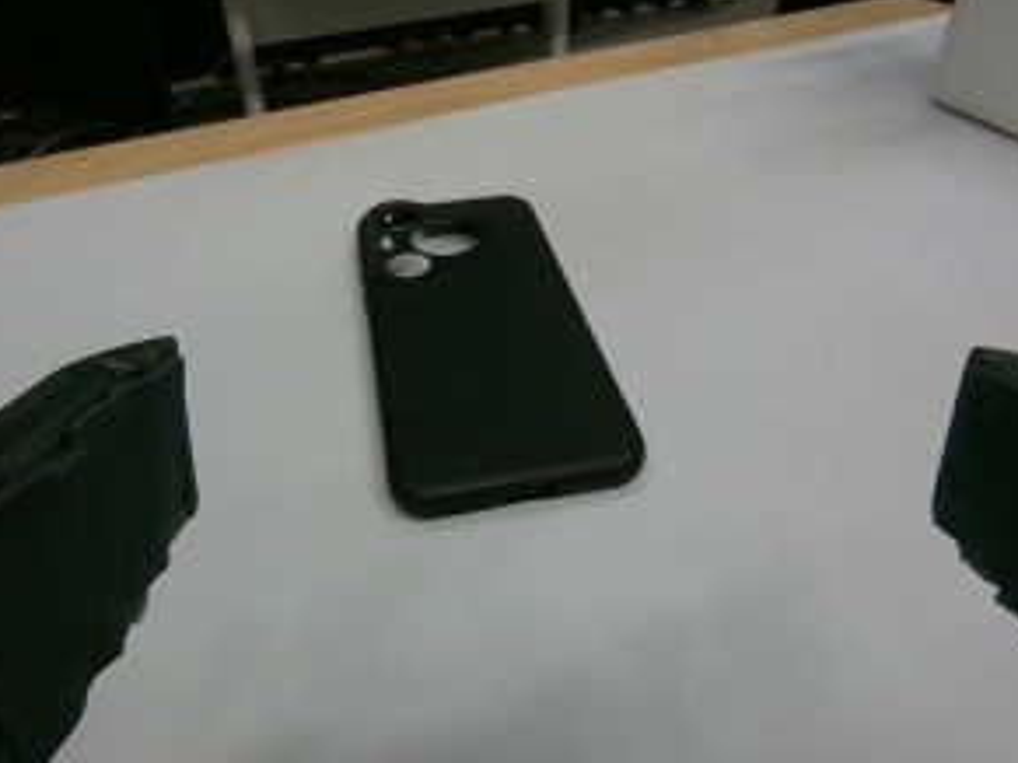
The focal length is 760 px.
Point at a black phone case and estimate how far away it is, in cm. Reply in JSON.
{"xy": [505, 418], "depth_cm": 23.6}
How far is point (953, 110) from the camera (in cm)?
43.0
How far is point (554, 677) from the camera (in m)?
0.183
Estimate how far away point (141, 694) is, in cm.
18.1
